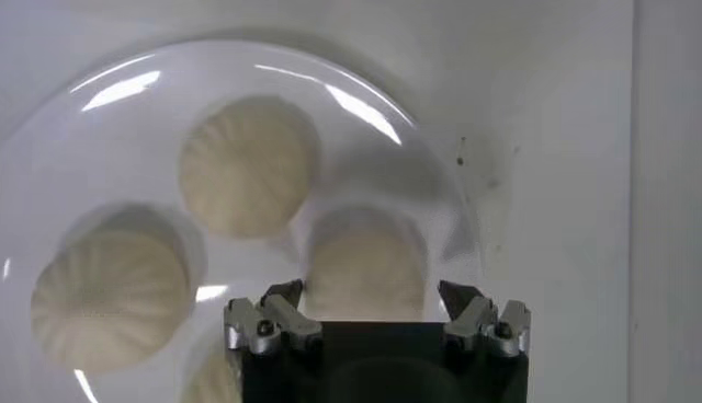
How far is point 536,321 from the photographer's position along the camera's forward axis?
0.885 ft

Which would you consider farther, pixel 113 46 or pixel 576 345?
pixel 576 345

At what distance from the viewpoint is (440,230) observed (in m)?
0.25

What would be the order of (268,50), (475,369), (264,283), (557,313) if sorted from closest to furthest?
(475,369) < (268,50) < (264,283) < (557,313)

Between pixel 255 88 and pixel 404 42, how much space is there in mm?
112

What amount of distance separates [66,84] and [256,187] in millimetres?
140

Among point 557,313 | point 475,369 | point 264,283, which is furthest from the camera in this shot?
point 557,313

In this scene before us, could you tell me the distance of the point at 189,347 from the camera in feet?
0.76

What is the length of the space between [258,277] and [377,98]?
14.3cm

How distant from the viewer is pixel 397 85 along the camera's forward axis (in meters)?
0.26

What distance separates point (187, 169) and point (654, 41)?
362mm

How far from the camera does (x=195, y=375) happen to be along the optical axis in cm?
22.7

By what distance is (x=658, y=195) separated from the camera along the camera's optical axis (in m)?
0.28

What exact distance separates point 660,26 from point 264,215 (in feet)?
1.10

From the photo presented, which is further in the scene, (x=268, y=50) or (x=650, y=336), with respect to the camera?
(x=650, y=336)

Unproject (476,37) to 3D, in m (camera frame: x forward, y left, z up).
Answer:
(0.266, -0.090, 0.123)

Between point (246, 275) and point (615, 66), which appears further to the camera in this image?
point (615, 66)

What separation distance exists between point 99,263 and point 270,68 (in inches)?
5.88

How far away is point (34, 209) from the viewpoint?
0.694 ft

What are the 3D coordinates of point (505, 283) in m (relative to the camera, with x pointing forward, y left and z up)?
(0.267, -0.112, -0.060)

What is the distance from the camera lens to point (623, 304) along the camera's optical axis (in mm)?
280

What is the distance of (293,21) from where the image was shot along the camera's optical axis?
0.808ft

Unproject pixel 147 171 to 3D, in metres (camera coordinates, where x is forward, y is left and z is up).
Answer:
(0.227, 0.132, 0.020)
